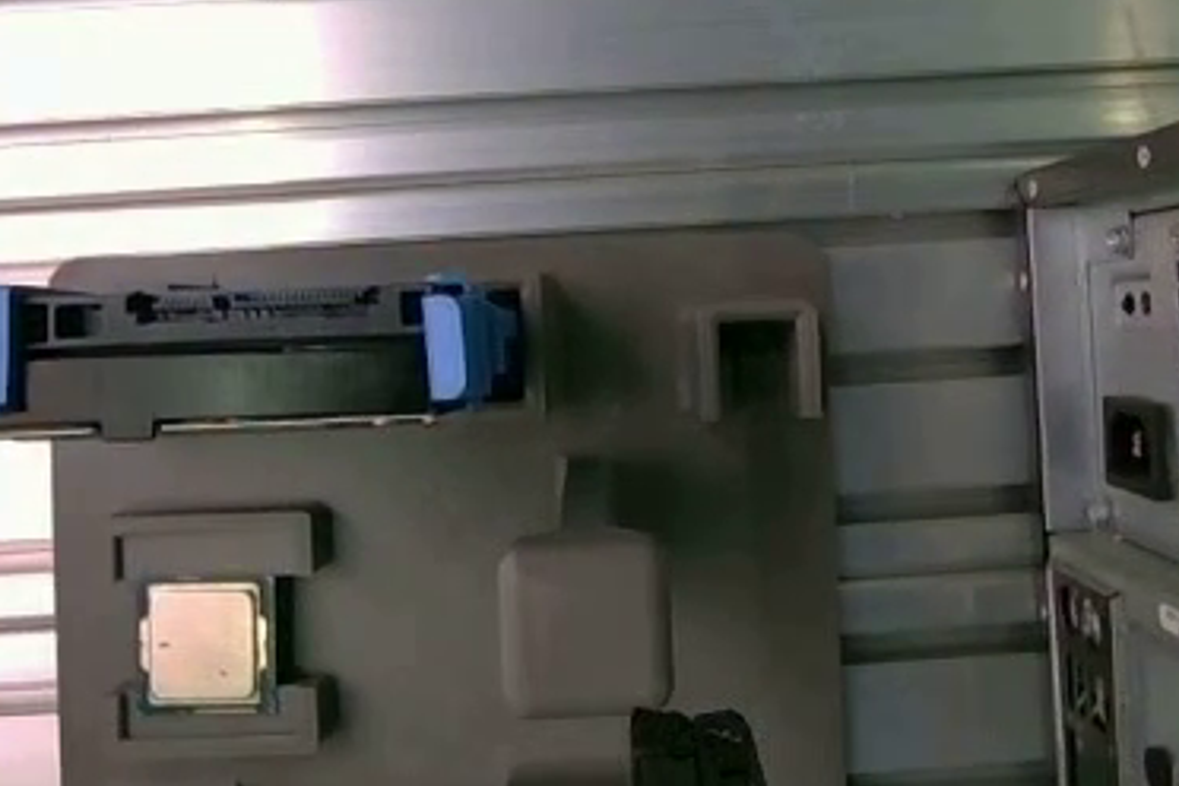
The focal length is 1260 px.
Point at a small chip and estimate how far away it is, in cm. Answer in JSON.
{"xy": [207, 625], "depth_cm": 33.5}
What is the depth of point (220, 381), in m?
0.203
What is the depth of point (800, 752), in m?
0.349
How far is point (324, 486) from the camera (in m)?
0.348
